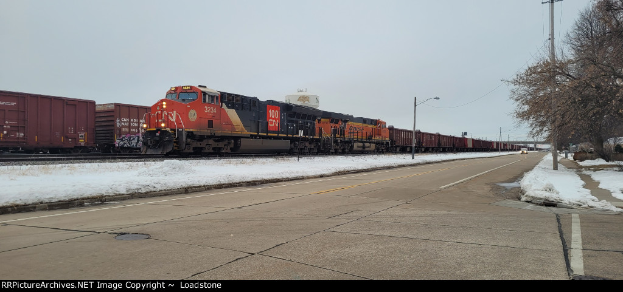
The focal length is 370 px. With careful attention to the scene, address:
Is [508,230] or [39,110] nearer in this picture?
[508,230]

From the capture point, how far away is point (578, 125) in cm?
1894

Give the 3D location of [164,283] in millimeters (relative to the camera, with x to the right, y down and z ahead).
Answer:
(-1562, 1468, 3922)

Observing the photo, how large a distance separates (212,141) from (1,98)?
12.1 meters

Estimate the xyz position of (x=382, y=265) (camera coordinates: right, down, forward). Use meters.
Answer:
(0.90, 1.51, 4.65)

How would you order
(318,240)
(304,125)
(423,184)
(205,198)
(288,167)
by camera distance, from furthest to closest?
(304,125), (288,167), (423,184), (205,198), (318,240)

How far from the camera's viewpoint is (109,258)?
16.0 ft

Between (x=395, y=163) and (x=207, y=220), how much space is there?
25.9m

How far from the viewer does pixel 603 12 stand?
58.0 ft

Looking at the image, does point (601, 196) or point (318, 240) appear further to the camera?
point (601, 196)

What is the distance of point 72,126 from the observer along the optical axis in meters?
24.6

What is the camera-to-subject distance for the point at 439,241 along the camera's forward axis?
5949mm

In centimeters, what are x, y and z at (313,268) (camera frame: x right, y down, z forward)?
(3, 150, 452)

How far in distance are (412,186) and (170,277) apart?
41.8 ft

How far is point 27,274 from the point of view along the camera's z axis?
423cm

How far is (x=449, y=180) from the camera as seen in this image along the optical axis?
18375 millimetres

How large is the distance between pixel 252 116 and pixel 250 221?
20.1 meters

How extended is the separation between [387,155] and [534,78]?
26.0 metres

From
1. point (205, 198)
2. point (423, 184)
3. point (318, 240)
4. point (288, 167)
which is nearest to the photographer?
point (318, 240)

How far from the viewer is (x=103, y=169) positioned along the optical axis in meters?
15.1

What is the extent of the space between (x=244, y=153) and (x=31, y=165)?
1343 centimetres

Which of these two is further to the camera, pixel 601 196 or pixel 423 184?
pixel 423 184

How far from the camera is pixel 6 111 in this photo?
21.5 meters
